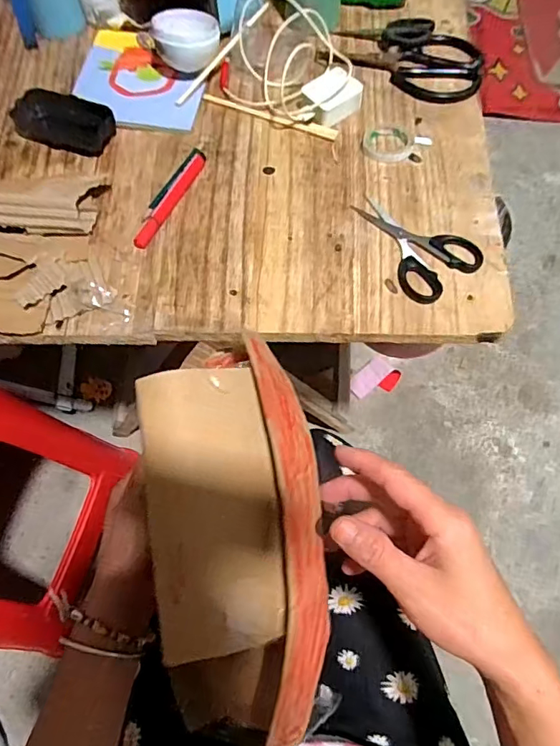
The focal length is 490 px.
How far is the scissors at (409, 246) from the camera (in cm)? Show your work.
Edges: (370, 200), (432, 304)
True size across the view: about 11.4 cm
Size in the image = sqrt((432 - 370)^2 + (304 - 200)^2) = 121 px
Distance from the camera = focal length * true size / size in the image = 490 * 11.4 / 121 = 46.2 cm
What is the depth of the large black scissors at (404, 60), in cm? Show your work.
Edges: (337, 31), (465, 100)
True size across the view: about 16.2 cm
Size in the image = sqrt((465 - 337)^2 + (100 - 31)^2) = 145 px
Distance from the camera = focal length * true size / size in the image = 490 * 16.2 / 145 = 54.7 cm
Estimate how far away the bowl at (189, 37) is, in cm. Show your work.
Edges: (149, 33), (220, 33)
True size across the view: about 7.8 cm
Size in the image = 220 - 149 = 71 px
Distance from the camera = focal length * true size / size in the image = 490 * 7.8 / 71 = 53.8 cm
